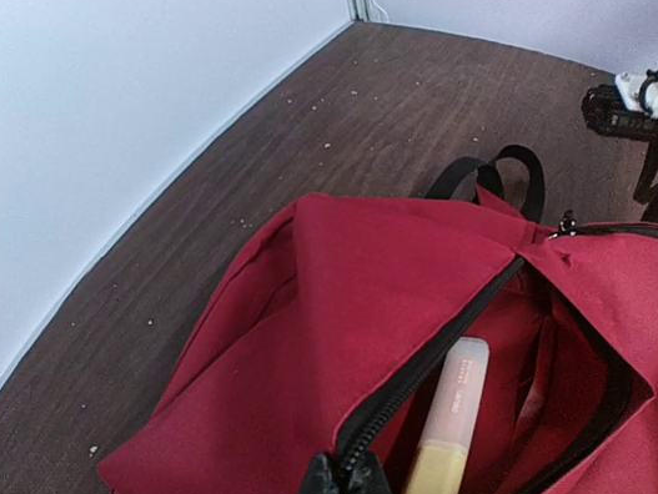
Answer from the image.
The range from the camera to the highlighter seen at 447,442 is seven inches.
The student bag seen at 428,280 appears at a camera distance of seven inches.
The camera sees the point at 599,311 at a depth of eight inches.
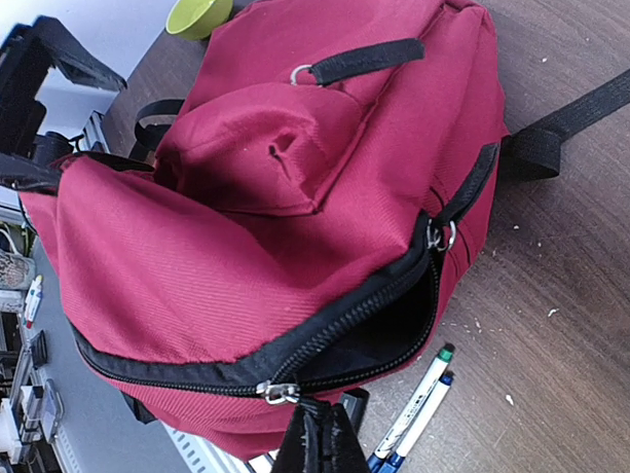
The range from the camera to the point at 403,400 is nine inches.
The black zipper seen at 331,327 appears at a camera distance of four inches.
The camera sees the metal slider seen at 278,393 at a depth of four inches.
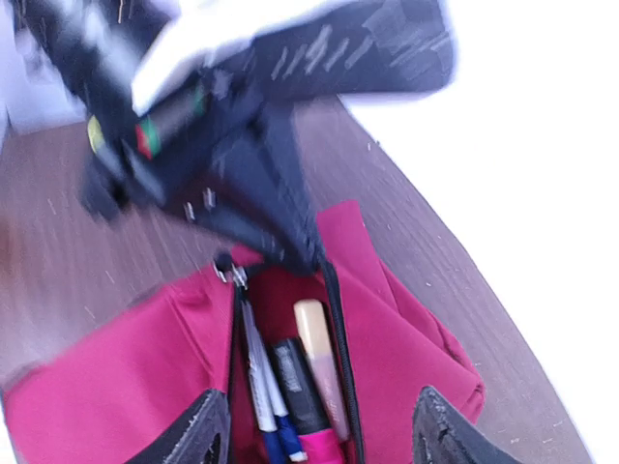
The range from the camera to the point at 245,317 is nine inches.
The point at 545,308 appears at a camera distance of eighteen inches.
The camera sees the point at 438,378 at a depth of nine inches.
